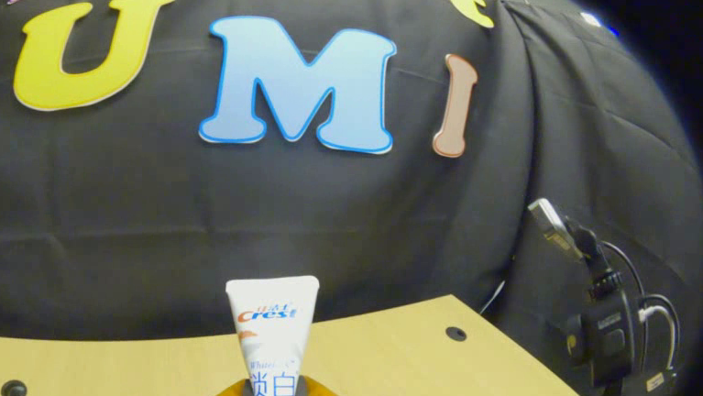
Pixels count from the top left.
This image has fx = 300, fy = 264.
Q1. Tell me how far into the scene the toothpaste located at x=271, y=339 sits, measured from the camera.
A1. 10.8 centimetres

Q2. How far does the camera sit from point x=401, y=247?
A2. 77.7 centimetres

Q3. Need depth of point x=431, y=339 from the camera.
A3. 59.5 centimetres

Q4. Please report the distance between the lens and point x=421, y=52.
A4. 66.7 centimetres

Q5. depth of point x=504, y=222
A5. 96.2 centimetres

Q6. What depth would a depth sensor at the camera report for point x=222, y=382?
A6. 34.3 centimetres

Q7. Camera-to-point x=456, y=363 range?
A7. 51.6 centimetres

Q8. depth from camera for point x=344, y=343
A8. 52.2 centimetres

